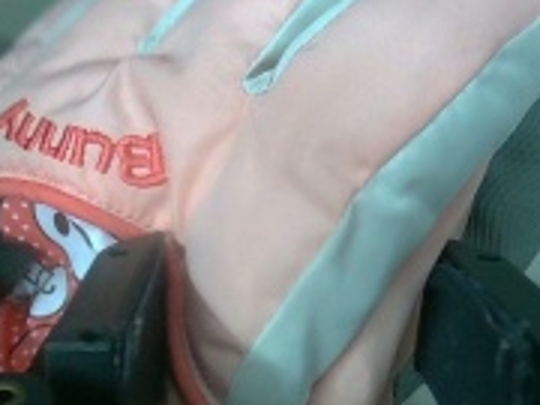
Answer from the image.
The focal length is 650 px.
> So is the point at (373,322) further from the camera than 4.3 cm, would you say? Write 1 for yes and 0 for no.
1
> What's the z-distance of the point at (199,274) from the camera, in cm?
9.3 cm
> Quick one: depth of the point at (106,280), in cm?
8.4 cm
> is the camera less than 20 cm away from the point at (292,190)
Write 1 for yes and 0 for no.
1
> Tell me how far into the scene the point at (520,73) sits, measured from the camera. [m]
0.092 m
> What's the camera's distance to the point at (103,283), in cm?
8.2 cm
